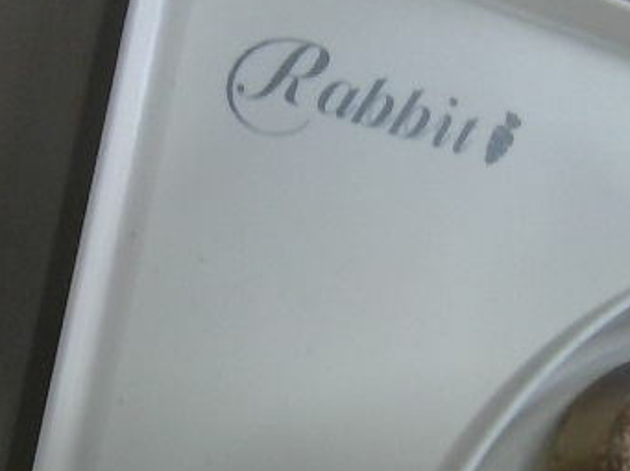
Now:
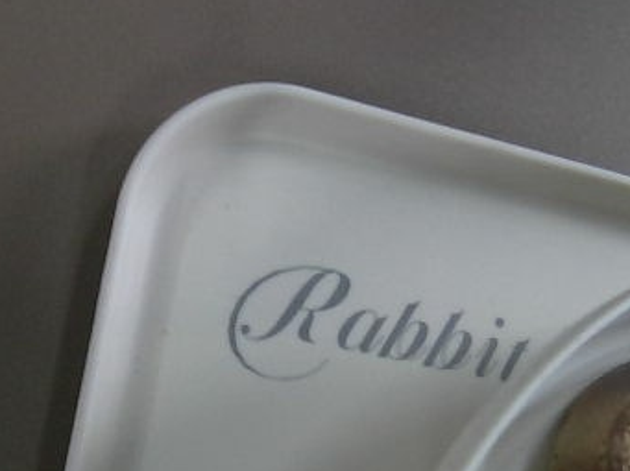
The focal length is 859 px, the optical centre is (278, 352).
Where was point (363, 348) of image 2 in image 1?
[339, 113]
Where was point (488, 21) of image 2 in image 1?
out of view
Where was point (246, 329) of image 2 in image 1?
[241, 88]
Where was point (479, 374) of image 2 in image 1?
[435, 144]
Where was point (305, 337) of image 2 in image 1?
[291, 99]
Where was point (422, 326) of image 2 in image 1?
[388, 99]
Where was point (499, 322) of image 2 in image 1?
[453, 101]
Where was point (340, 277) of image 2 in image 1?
[321, 51]
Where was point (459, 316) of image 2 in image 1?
[419, 93]
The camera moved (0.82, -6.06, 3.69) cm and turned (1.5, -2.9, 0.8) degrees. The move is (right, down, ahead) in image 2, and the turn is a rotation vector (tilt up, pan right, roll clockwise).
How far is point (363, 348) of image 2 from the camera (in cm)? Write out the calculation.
Match in image 1: (339, 113)
Lens distortion: small
With the camera's turn undone = (339, 113) rotated by (-1.5, 2.9, -0.8) degrees = (379, 135)
Parallax in y = 135 - 348 = -213 px
Pixels from centre = 135 - 352 = -217 px
Depth = (focal length * move down - pixels from centre * move ahead) / parallax = (859 * (-6.06) - (-217) * 3.69) / (-213) = (-5205.54 - (-800.73)) / (-213) = -4404.81 / (-213) = 20.7 cm
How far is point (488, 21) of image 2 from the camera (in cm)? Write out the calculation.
Match in image 1: out of view, so can't triangulate
Depth by eye ~ 21.8 cm
